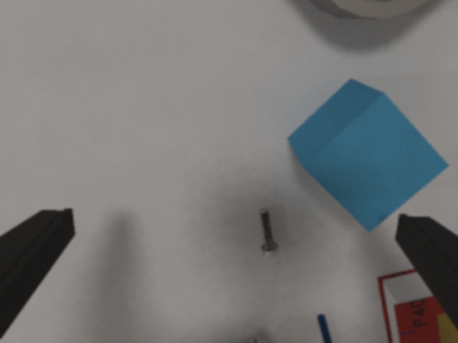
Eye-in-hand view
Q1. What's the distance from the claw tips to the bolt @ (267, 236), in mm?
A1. roughly 57mm

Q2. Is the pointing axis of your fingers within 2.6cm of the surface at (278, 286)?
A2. no

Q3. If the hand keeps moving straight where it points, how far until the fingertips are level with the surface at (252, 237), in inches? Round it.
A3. roughly 2in

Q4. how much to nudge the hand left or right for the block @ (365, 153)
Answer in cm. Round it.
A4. right by 4cm

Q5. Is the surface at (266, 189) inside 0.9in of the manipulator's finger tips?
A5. no

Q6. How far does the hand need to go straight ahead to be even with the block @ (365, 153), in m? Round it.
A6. roughly 0.02m

